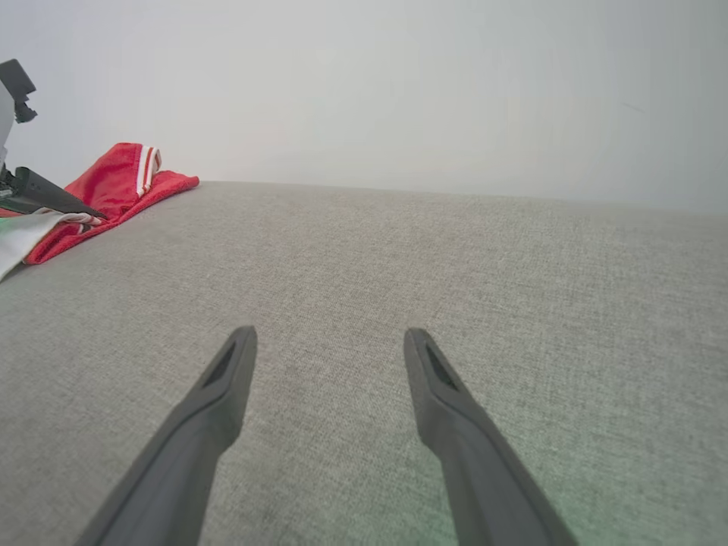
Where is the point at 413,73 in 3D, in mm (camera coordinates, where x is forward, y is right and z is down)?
(432, 55, -227)

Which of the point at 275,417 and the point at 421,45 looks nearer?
the point at 275,417

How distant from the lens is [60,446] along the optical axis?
140mm

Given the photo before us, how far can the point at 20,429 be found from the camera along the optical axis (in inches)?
5.86

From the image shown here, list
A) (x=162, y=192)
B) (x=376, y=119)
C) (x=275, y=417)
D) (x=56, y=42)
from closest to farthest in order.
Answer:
(x=275, y=417), (x=162, y=192), (x=376, y=119), (x=56, y=42)

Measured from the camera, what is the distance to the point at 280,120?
1.746 ft

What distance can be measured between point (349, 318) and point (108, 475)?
0.115 meters

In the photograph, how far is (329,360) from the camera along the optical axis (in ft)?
0.527

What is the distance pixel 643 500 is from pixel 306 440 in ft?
0.329

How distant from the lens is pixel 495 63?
39.7 cm

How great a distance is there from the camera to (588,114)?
391mm

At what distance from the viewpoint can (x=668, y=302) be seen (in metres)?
0.168

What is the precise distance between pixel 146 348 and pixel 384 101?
0.399m

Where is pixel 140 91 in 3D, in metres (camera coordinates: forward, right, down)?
(0.609, -0.389, -0.318)

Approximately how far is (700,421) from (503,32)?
15.05 inches

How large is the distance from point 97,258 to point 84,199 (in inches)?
4.56

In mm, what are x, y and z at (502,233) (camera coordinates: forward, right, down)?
(230, 80, -23)

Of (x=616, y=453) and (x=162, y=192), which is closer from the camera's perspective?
(x=616, y=453)

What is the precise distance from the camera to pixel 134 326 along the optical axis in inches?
7.72

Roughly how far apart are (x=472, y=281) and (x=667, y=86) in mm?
323

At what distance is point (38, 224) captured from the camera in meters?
0.278

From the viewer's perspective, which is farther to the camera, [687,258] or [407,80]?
[407,80]

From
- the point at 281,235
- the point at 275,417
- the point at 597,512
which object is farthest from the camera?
the point at 281,235
